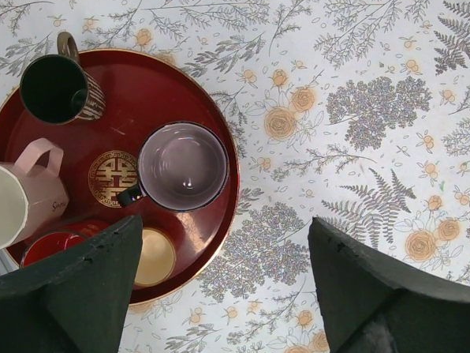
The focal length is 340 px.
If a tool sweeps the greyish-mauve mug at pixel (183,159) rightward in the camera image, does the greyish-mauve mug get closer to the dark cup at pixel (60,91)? No
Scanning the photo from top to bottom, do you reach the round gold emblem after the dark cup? Yes
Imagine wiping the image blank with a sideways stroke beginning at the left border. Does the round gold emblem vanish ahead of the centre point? Yes
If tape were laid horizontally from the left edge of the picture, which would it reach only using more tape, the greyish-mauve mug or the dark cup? The greyish-mauve mug
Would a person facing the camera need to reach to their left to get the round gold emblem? No
